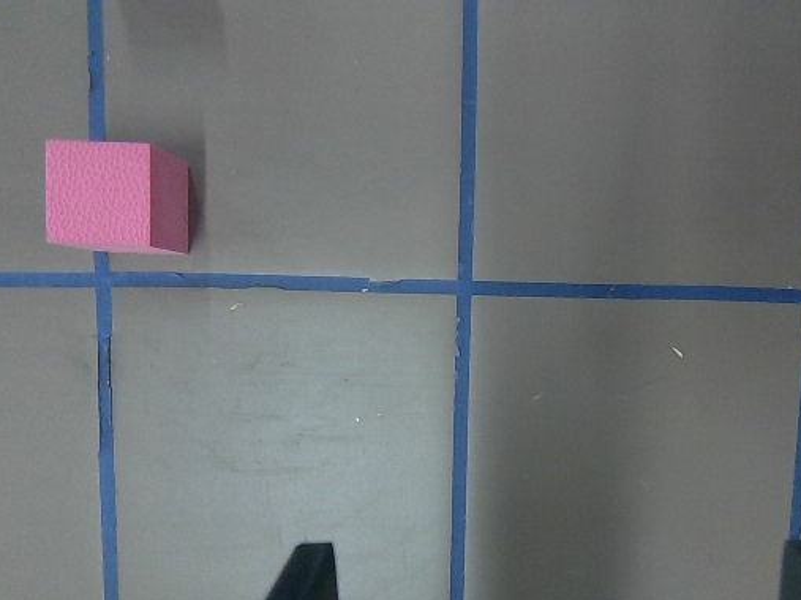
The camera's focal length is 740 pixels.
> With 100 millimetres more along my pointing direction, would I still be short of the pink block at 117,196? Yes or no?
yes
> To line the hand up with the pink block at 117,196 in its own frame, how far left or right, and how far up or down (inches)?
The gripper should go 9.5 inches to the left and 3.3 inches up.
